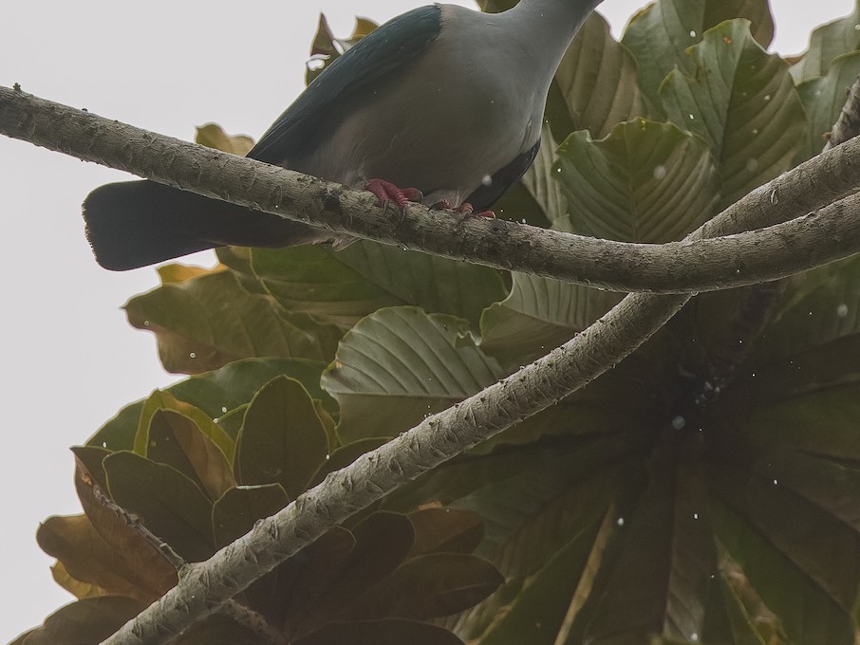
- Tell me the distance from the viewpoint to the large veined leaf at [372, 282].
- Roughly 41.8 inches.
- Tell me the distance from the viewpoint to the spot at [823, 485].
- Roughly 38.4 inches.
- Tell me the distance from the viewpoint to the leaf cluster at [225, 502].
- Roughly 35.8 inches.
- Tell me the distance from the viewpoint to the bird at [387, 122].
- Roughly 43.6 inches.
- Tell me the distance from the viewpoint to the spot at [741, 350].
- Roughly 38.7 inches.
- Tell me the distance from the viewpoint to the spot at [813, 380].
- Roughly 38.8 inches.
